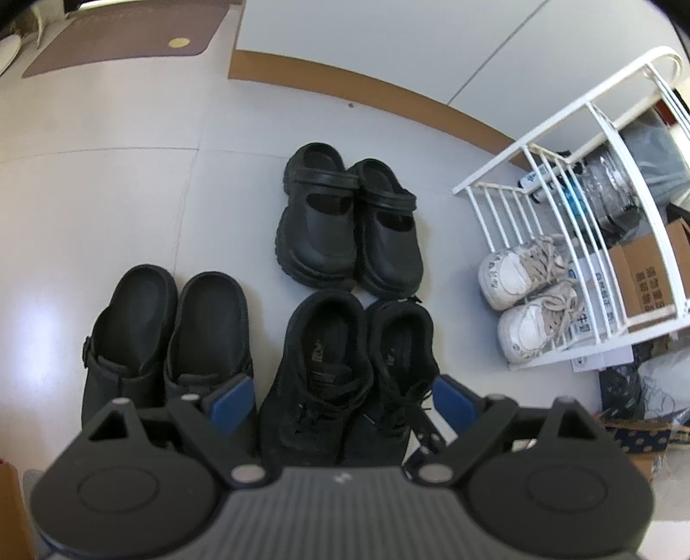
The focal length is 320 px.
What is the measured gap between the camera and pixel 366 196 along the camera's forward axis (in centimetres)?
47.2

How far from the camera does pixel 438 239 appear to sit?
2.008 ft

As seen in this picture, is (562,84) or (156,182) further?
(562,84)

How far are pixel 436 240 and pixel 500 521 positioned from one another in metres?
0.609

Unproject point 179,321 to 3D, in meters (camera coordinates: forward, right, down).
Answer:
(0.364, -0.206, 0.021)

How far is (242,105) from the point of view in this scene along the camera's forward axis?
534 millimetres

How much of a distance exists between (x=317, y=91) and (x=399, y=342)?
57.3 centimetres

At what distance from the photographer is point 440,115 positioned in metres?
0.674

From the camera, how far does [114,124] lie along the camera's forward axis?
0.424 m

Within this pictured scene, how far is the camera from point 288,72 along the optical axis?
54.0cm

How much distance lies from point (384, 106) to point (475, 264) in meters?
0.428

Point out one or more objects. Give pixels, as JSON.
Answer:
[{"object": "white wire shoe rack", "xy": [560, 116]}]

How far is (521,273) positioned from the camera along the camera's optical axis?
52.8cm

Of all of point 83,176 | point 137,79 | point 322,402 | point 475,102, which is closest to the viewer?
point 322,402

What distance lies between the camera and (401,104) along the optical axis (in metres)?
0.644

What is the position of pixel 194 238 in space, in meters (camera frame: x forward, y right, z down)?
(0.438, -0.225, -0.099)

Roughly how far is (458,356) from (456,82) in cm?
59.0

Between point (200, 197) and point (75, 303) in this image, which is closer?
point (75, 303)
